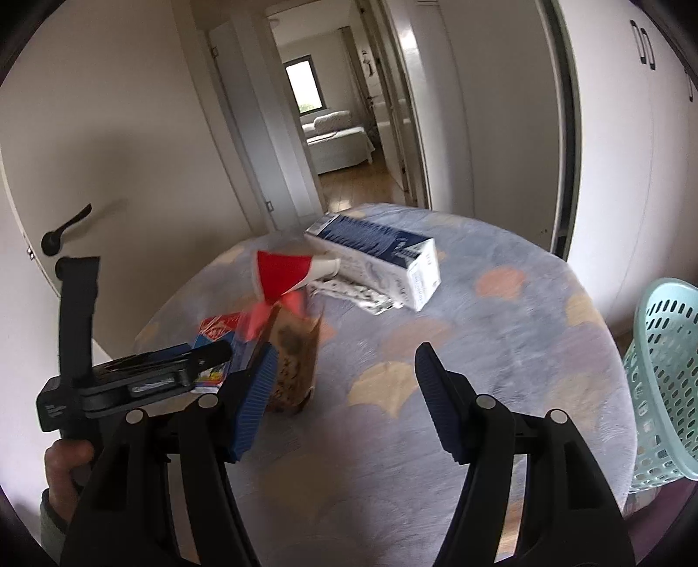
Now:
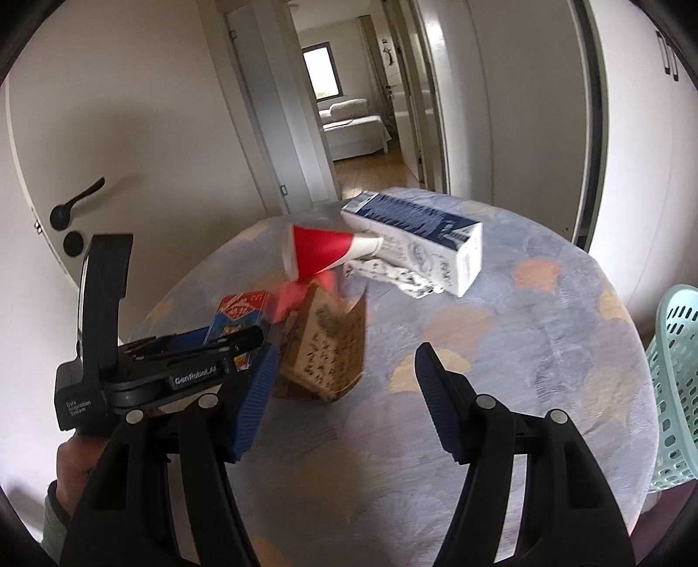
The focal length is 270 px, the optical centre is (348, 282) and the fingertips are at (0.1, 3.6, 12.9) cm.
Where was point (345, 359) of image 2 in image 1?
[304, 375]
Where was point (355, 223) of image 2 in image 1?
[317, 244]
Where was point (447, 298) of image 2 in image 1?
[407, 313]
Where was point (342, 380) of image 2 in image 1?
[300, 394]
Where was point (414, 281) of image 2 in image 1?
[372, 298]
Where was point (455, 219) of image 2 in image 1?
[408, 236]
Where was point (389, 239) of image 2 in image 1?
[349, 259]
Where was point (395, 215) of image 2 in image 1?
[352, 236]
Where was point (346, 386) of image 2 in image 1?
[301, 400]
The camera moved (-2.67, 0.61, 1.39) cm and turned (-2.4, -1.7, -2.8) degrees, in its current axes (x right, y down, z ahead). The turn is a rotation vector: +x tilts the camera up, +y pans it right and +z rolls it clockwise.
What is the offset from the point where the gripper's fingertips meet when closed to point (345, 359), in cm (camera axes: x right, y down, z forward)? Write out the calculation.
Match in image 1: (304, 375)
Lens distortion: too large to triangulate
Depth by eye ≈ 16.4 cm
Right of the camera = (x - centre x) × depth / focal length = (345 - 348) × 16.4 / 270 = -0.2 cm
Down from the camera = (y - centre y) × depth / focal length = (359 - 282) × 16.4 / 270 = 4.7 cm
From the fingertips = (right, down, depth) - fingertips = (-0.2, 4.7, 16.4) - (0.1, 3.6, 12.9) = (-0.3, 1.1, 3.5) cm
Would closing now pinch that exact spot? no
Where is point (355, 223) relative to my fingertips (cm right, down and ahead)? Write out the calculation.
Match in image 1: (317, 244)
Lens distortion: small
With the camera's turn undone = (317, 244) rotated by (2.4, 1.7, 2.8) degrees = (327, 231)
Shift in x = 327 - 355 = -28 px
Pixels from centre = 327 - 348 = -21 px
Depth = (focal length × move right - pixels from centre × move ahead) / shift = (270 × (-2.67) - (-21) × 1.39) / (-28) = (-720.9 - (-29.19)) / (-28) = -691.71 / (-28) = 24.7 cm
Right of the camera ≈ 0.6 cm
Down from the camera ≈ -5.6 cm
From the fingertips = (right, down, depth) - fingertips = (0.6, -5.6, 24.7) - (0.1, 3.6, 12.9) = (0.5, -9.2, 11.8) cm
Would closing now pinch that exact spot? no
